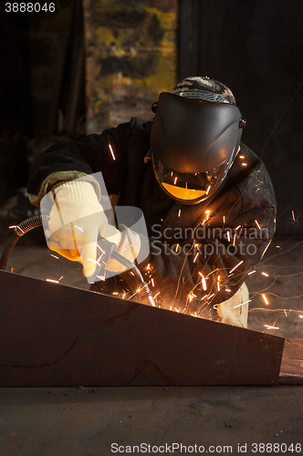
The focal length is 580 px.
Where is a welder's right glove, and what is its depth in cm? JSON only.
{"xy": [85, 228], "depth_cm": 132.9}
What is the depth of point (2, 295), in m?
1.129
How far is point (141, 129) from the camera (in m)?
1.643
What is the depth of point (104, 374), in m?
1.166
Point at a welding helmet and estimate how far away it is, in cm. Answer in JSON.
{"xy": [194, 139], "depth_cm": 134.2}
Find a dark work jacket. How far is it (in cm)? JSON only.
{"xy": [175, 222], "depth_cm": 160.1}
